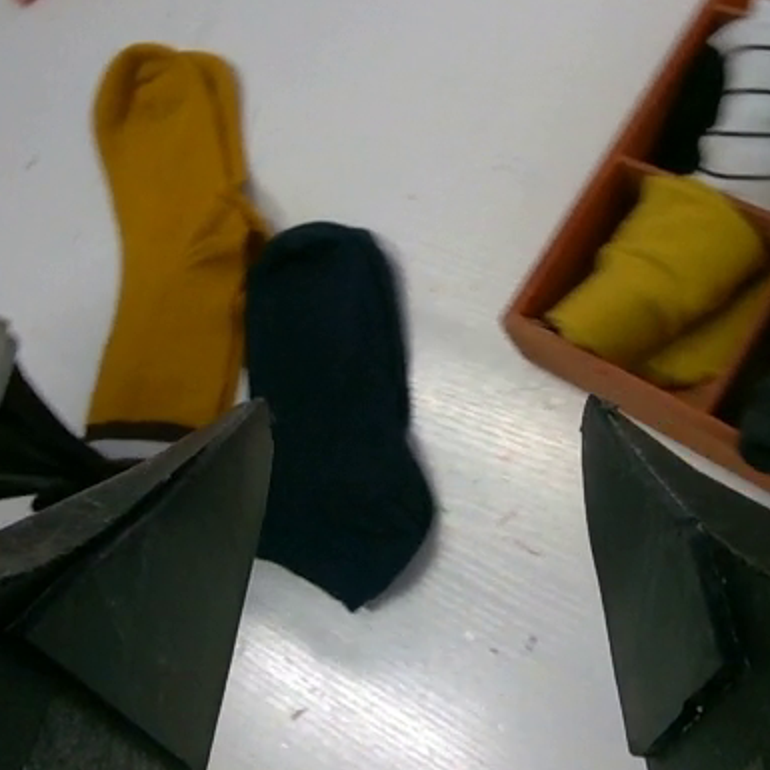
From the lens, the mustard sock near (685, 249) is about 31.0 cm away.
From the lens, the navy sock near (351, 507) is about 35.3 cm away.
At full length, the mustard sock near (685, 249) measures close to 7.9 cm.
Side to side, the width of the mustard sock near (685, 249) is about 4.8 cm.
